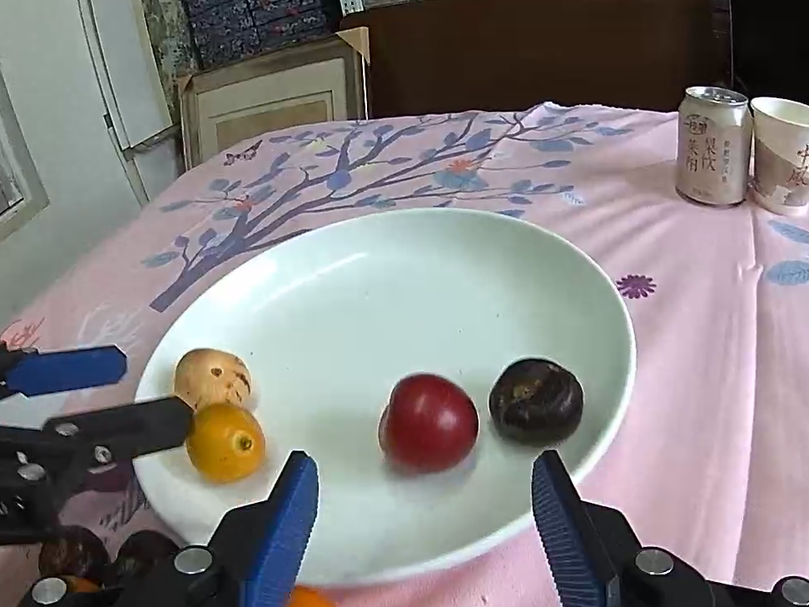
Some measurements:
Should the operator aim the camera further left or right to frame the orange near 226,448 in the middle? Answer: Left.
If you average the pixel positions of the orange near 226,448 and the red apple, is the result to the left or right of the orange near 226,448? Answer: Right.
